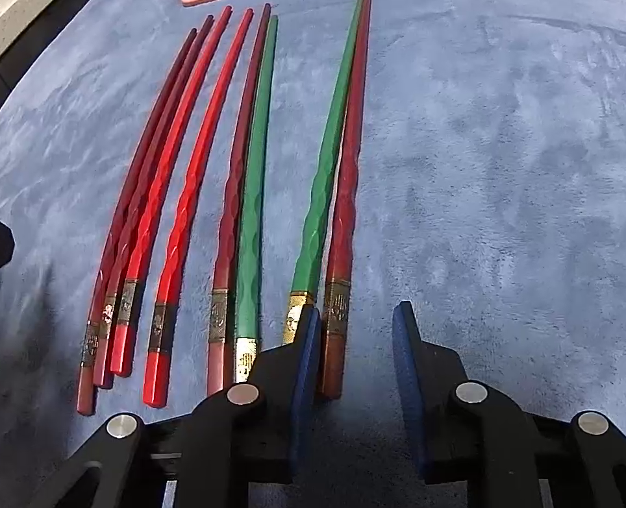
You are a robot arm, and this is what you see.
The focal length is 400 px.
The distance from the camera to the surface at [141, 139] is 20 cm.
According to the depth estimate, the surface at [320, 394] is 12 cm from the camera.
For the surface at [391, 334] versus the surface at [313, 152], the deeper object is the surface at [313, 152].
